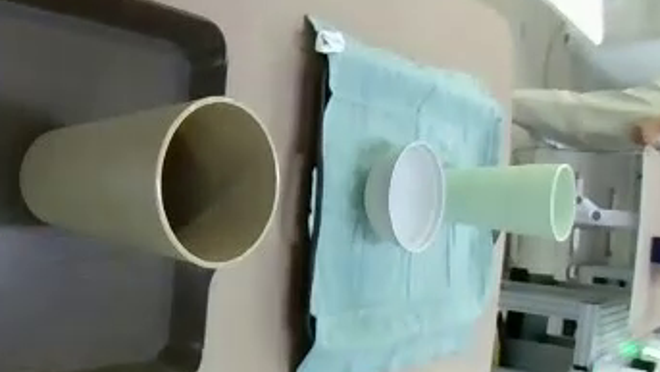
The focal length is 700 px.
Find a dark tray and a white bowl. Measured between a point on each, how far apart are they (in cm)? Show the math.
Dark tray: at (39, 315), depth ≈ 47.1 cm
White bowl: at (406, 187), depth ≈ 71.9 cm
Gap across the image ≈ 33.9 cm
Depth gap = 71.9 - 47.1 = 24.8 cm
Straight-line distance = sqrt(gap across the image^2 + depth gap^2) = sqrt(33.9^2 + 24.8^2) = 42.0 cm
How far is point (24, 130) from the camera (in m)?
0.445
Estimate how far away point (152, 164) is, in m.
0.324
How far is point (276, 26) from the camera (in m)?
0.605
